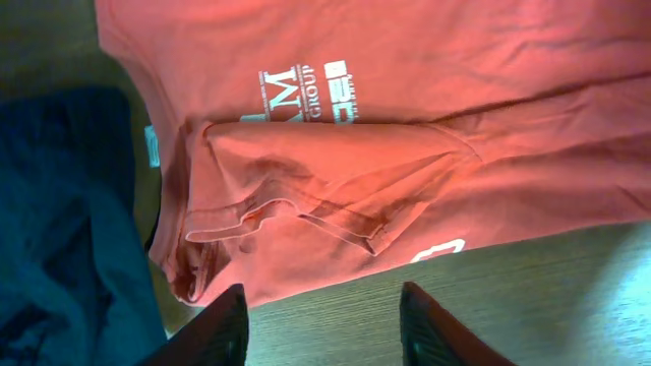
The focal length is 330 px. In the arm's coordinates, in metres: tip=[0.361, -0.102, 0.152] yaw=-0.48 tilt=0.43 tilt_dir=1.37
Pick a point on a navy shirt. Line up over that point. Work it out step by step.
Navy shirt: at (61, 224)
Spot straight below the gripper: (350, 220)
Offset right in the image ≈ -0.189 m
Offset up in the image ≈ 0.000 m
Image right, in the arm's axes = (cos(yaw), sin(yaw)) = (cos(-0.48), sin(-0.48)) = (0.887, -0.462)
Image up, in the arm's axes = (-sin(yaw), cos(yaw)) = (0.462, 0.887)
Move = offset right · image right + offset up · image up = -0.189 · (0.887, -0.462) + 0.000 · (0.462, 0.887) = (-0.168, 0.087) m
Target = tip + move = (0.361, -0.102) + (-0.168, 0.087) = (0.193, -0.015) m
Length of the move = √((-0.168)² + 0.087²) = 0.189 m
Lined up already (within 0.02 m)? 0.189 ≥ 0.02, so no
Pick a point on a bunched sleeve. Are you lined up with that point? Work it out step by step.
Bunched sleeve: at (254, 203)
Spot straight below the gripper: (350, 220)
Offset right in the image ≈ -0.066 m
Offset up in the image ≈ 0.013 m
Image right, in the arm's axes = (cos(yaw), sin(yaw)) = (cos(-0.48), sin(-0.48)) = (0.887, -0.462)
Image up, in the arm's axes = (-sin(yaw), cos(yaw)) = (0.462, 0.887)
Move = offset right · image right + offset up · image up = -0.066 · (0.887, -0.462) + 0.013 · (0.462, 0.887) = (-0.053, 0.042) m
Target = tip + move = (0.361, -0.102) + (-0.053, 0.042) = (0.308, -0.060) m
Length of the move = √((-0.053)² + 0.042²) = 0.068 m
Lined up (within 0.02 m)? 0.068 ≥ 0.02, so no
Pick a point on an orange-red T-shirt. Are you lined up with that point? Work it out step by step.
Orange-red T-shirt: at (427, 70)
Spot straight below the gripper: (350, 220)
Offset right in the image ≈ 0.054 m
Offset up in the image ≈ 0.110 m
Image right, in the arm's axes = (cos(yaw), sin(yaw)) = (cos(-0.48), sin(-0.48)) = (0.887, -0.462)
Image up, in the arm's axes = (-sin(yaw), cos(yaw)) = (0.462, 0.887)
Move = offset right · image right + offset up · image up = 0.054 · (0.887, -0.462) + 0.110 · (0.462, 0.887) = (0.099, 0.073) m
Target = tip + move = (0.361, -0.102) + (0.099, 0.073) = (0.460, -0.029) m
Length of the move = √(0.099² + 0.073²) = 0.123 m
Lined up (within 0.02 m)? 0.123 ≥ 0.02, so no
